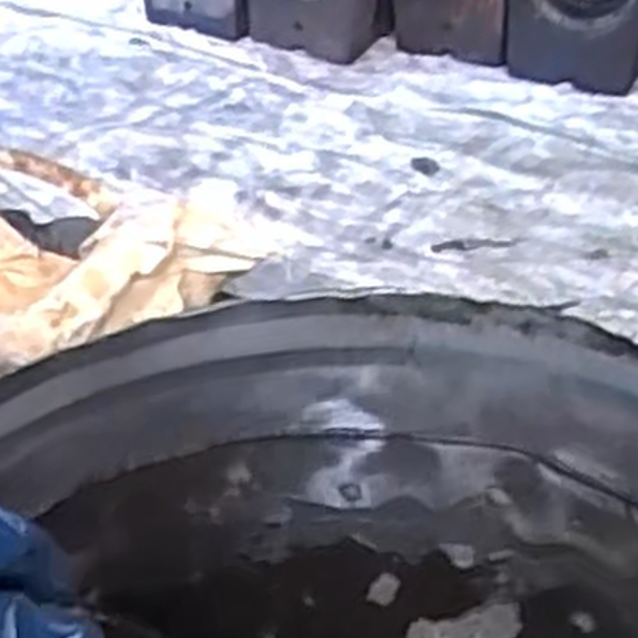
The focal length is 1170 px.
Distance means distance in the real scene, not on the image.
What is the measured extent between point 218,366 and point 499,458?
0.587ft

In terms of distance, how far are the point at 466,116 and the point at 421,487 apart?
0.894m

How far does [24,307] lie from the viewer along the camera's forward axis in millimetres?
1057

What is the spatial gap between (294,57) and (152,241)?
0.673 metres

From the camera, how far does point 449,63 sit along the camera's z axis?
1640 mm

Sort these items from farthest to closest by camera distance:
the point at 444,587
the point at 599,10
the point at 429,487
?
the point at 599,10 > the point at 429,487 > the point at 444,587

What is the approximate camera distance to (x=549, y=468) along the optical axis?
698 millimetres

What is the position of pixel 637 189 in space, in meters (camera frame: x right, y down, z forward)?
(0.373, -0.149, 1.414)

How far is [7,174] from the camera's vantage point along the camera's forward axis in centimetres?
122.8

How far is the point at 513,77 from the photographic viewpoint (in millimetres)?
1618

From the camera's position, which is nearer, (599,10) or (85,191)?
(85,191)

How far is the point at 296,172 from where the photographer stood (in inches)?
57.85

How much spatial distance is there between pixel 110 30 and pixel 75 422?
118.5 centimetres

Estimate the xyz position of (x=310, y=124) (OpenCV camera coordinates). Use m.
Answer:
(-0.012, -0.249, 1.544)

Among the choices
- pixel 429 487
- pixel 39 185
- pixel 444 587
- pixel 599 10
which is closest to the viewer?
pixel 444 587

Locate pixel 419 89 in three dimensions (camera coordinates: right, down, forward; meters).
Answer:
(0.132, -0.301, 1.597)

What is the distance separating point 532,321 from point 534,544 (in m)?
0.139

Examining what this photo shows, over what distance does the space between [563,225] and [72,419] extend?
850 mm

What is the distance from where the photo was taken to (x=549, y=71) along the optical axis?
161.6 centimetres

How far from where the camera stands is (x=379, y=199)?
1422 mm

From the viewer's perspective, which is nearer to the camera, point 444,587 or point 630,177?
point 444,587

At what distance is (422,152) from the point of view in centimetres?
147.0
